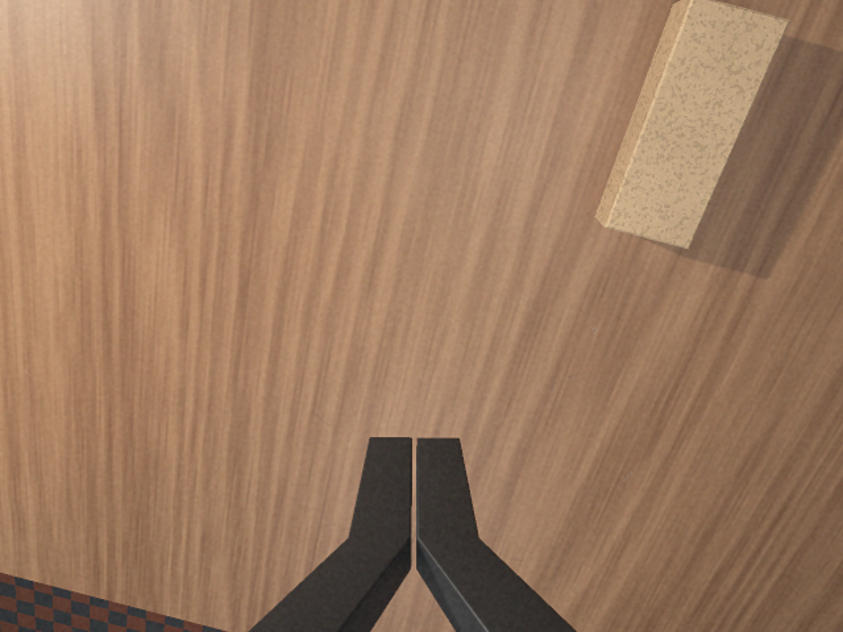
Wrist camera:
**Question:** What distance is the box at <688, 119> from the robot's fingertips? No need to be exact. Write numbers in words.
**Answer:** six inches

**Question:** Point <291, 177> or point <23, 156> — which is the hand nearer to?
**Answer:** point <291, 177>

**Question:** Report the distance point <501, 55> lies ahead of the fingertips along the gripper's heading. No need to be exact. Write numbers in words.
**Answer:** six inches

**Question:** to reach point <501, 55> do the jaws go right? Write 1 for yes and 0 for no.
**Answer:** 1

